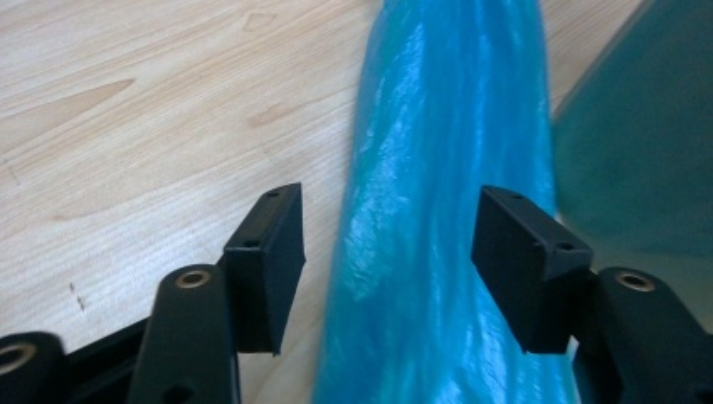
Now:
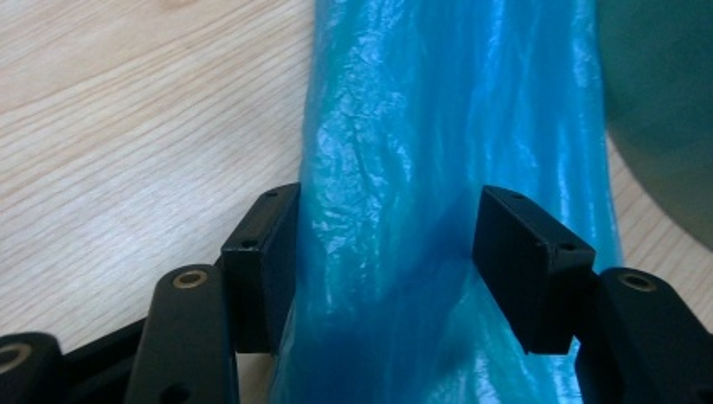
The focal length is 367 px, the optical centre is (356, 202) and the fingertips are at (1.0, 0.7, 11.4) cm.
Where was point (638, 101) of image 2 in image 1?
[579, 201]
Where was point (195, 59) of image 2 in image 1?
[270, 161]
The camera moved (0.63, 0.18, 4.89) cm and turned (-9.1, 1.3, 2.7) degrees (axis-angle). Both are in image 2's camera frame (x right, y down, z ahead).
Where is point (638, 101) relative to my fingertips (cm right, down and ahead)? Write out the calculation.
Match in image 1: (579, 201)
Lens distortion: small
With the camera's turn undone = (579, 201) rotated by (9.1, -1.3, -2.7) degrees = (569, 132)
Parallax in x = 569 - 638 = -69 px
Pixels from centre = 569 - 356 = 213 px
Depth = (focal length · move right - pixels from centre · move ahead) / parallax = (367 · 0.63 - 213 · 4.89) / (-69) = (231.21 - 1041.57) / (-69) = -810.36 / (-69) = 11.7 cm
Right of the camera = (x - centre x) · depth / focal length = (638 - 356) · 11.7 / 367 = 9.0 cm
Down from the camera = (y - centre y) · depth / focal length = (101 - 202) · 11.7 / 367 = -3.2 cm
Offset = (right, down, depth) - fingertips = (9.0, -3.2, 11.7) - (1.0, 0.7, 11.4) = (8.0, -3.9, 0.3) cm
Between the fingers? no
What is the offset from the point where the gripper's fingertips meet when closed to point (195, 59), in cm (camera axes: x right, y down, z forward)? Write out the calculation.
Match in image 1: (270, 161)
Lens distortion: small
With the camera's turn undone = (270, 161) rotated by (9.1, -1.3, -2.7) degrees = (255, 105)
Parallax in x = 255 - 195 = 60 px
Pixels from centre = 255 - 356 = -101 px
Depth = (focal length · move right - pixels from centre · move ahead) / parallax = (367 · 0.63 - (-101) · 4.89) / 60 = (231.21 - (-493.89)) / 60 = 725.1 / 60 = 12.1 cm
Right of the camera = (x - centre x) · depth / focal length = (195 - 356) · 12.1 / 367 = -5.3 cm
Down from the camera = (y - centre y) · depth / focal length = (59 - 202) · 12.1 / 367 = -4.7 cm
Offset = (right, down, depth) - fingertips = (-5.3, -4.7, 12.1) - (1.0, 0.7, 11.4) = (-6.3, -5.4, 0.7) cm
Between the fingers? no
